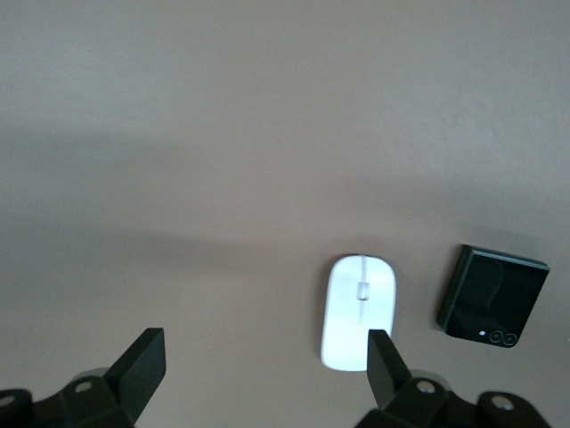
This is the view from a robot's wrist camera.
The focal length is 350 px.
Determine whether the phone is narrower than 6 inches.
Yes.
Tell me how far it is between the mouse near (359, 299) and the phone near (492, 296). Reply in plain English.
The direct distance between the mouse and the phone works out to 4.7 inches.
